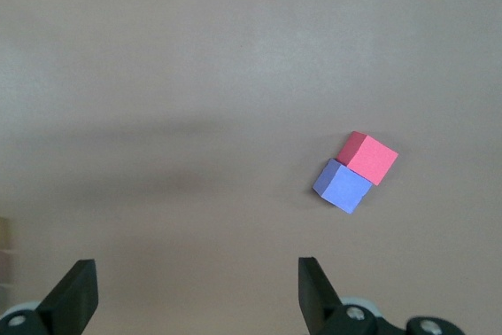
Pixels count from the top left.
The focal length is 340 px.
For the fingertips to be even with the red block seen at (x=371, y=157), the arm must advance 0.371 m.
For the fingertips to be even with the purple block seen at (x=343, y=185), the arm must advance 0.370 m.
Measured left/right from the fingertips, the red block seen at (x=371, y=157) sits 0.250 m right.
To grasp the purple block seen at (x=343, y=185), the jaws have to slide right.
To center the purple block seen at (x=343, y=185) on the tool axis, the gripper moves 0.207 m right and 0.058 m down.
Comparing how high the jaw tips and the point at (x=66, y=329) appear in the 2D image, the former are higher.
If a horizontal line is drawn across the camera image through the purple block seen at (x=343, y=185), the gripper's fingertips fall below it.
